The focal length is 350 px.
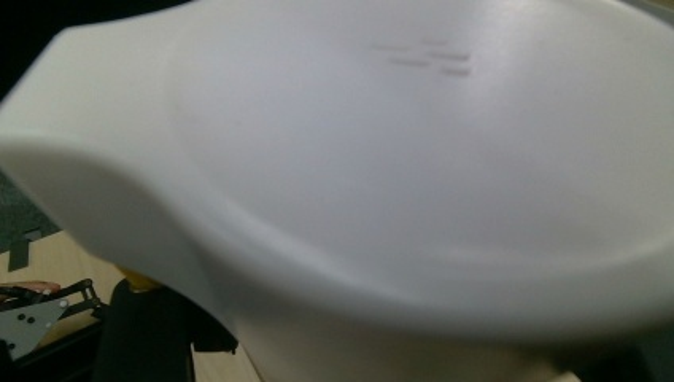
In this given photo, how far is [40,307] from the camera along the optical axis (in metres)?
0.316

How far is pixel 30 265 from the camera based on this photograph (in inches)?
17.15
